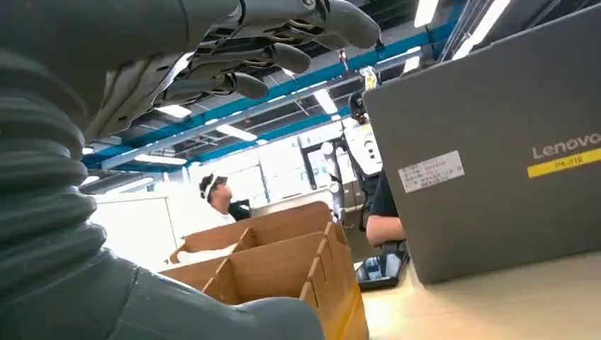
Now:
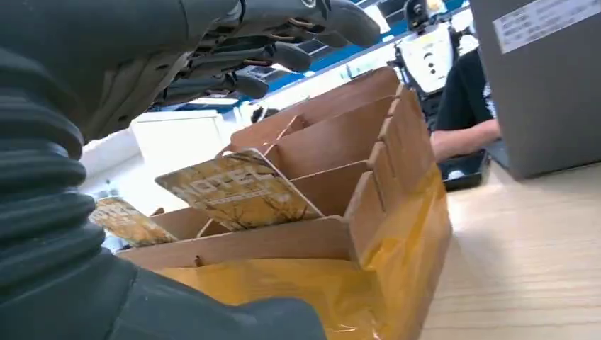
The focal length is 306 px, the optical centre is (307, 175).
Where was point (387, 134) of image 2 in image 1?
[313, 276]
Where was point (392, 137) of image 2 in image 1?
[318, 276]
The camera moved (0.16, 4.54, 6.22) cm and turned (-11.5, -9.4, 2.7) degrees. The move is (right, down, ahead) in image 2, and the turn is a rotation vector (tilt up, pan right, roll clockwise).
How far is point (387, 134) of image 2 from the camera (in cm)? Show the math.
Match in image 1: (313, 276)
Lens distortion: small
Corrected for the turn = (313, 276) rotated by (11.5, 9.4, -2.7) degrees = (366, 211)
Parallax in y = 211 − 134 = 77 px
Pixels from centre = 211 − 175 = 36 px
Depth = (focal length × move down − pixels from centre × move ahead) ÷ parallax = (306 × 4.54 − 36 × 6.22) ÷ 77 = (1389.24 − 223.92) ÷ 77 = 1165.32 ÷ 77 = 15.1 cm
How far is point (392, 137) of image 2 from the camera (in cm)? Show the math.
Match in image 1: (318, 276)
Lens distortion: small
Corrected for the turn = (318, 276) rotated by (11.5, 9.4, -2.7) degrees = (371, 211)
Parallax in y = 211 − 137 = 74 px
Pixels from centre = 211 − 175 = 36 px
Depth = (focal length × move down − pixels from centre × move ahead) ÷ parallax = (306 × 4.54 − 36 × 6.22) ÷ 74 = (1389.24 − 223.92) ÷ 74 = 1165.32 ÷ 74 = 15.7 cm
